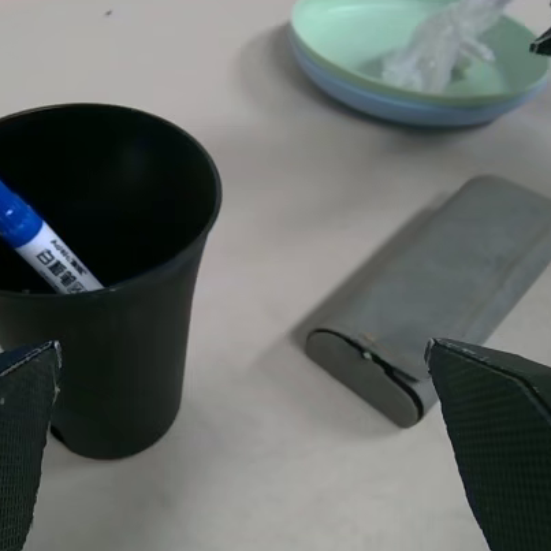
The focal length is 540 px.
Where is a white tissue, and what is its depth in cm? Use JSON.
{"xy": [445, 43], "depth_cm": 38.3}
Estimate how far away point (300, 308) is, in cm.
27.6
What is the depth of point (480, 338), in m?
0.24
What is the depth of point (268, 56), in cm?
43.4
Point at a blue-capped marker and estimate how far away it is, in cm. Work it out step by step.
Position in the image: (10, 215)
Edge pixels: (6, 240), (34, 211)
Size in pixels = √((34 − 6)² + (240 − 211)²) = 40 px
True size ≈ 1.2 cm
Distance from the camera = focal length × true size ÷ size in pixels = 540 × 1.2 ÷ 40 = 16.2 cm
